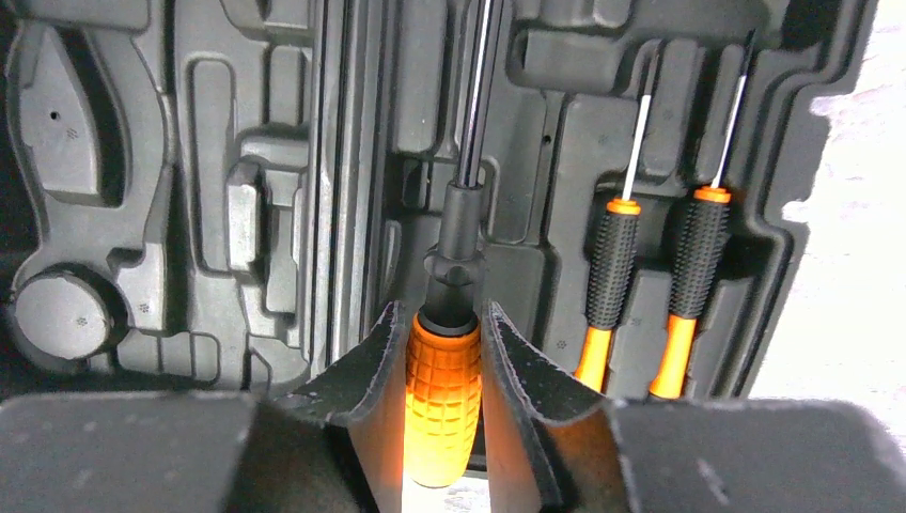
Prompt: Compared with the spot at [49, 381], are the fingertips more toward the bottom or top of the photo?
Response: The fingertips are nearer the top of the photo than the spot at [49, 381].

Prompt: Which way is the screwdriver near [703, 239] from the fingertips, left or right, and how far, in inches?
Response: 3.4 in right or so.

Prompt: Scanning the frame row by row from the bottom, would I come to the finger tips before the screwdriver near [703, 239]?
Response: Yes.

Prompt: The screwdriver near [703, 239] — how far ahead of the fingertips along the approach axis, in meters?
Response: 0.022 m forward.

